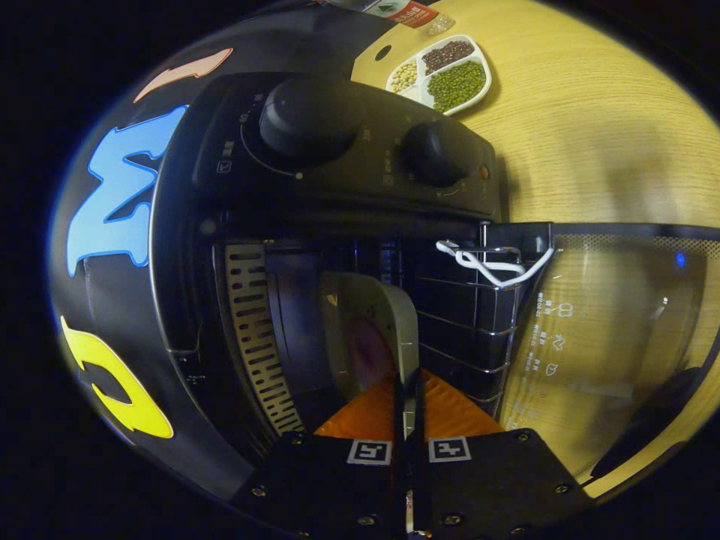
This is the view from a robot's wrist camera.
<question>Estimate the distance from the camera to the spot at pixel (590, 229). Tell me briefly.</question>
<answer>95 millimetres or so.</answer>
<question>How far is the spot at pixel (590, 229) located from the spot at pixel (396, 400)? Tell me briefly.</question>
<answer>Somewhere around 163 millimetres.</answer>
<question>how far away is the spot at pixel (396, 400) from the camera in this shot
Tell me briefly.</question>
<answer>Approximately 103 millimetres.</answer>
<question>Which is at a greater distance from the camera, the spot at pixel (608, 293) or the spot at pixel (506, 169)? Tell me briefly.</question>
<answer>The farther one is the spot at pixel (506, 169).</answer>
